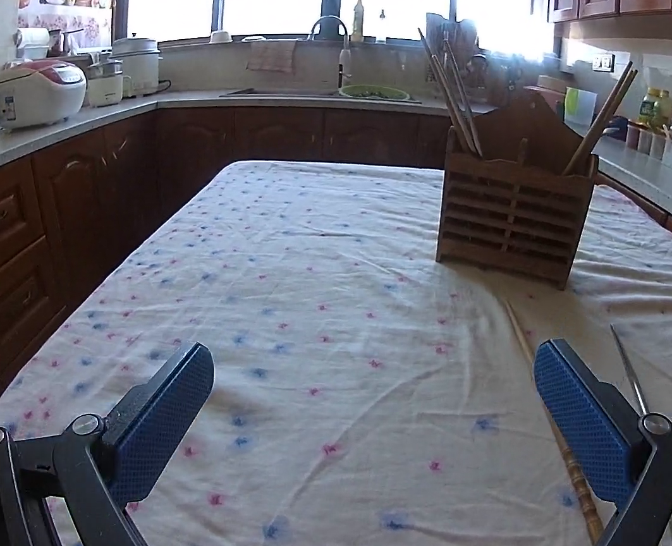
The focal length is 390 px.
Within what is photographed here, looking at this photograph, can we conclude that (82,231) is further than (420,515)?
Yes

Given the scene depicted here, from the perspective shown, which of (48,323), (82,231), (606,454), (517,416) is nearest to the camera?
(606,454)

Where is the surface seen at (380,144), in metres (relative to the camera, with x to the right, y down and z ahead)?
(0.159, -0.470, 1.370)

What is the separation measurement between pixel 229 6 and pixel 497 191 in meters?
2.111

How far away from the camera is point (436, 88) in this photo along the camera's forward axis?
5.248 ft

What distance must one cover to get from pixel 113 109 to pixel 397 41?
1.364 meters

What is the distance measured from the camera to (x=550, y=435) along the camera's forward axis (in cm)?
19.5

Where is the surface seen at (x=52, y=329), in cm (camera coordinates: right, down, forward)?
(-82.5, 18.7, 90.6)

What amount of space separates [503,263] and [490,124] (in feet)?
0.471

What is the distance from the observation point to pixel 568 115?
113.4 centimetres

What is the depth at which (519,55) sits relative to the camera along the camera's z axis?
4.862 feet

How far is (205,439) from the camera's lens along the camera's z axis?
19.6cm

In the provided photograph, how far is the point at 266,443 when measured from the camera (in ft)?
0.648

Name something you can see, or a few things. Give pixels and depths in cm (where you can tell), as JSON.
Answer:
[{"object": "wooden slatted utensil holder", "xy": [515, 219], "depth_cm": 33.4}, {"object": "wooden chopstick", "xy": [576, 478]}, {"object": "metal chopstick", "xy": [633, 380], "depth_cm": 22.1}, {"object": "grey counter", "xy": [73, 118]}]

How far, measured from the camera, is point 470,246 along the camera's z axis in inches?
14.40

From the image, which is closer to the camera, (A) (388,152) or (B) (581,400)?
(B) (581,400)

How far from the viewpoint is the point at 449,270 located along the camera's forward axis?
37.0cm
